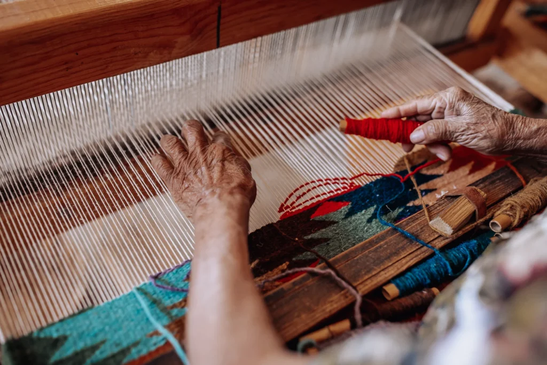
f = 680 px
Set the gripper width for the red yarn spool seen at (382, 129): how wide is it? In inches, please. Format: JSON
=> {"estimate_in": 1.0}
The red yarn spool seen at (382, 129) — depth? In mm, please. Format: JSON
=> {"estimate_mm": 826}
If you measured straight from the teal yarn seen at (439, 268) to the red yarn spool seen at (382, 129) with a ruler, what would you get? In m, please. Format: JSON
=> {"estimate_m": 0.187}
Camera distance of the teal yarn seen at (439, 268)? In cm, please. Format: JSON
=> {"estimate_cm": 74.2}
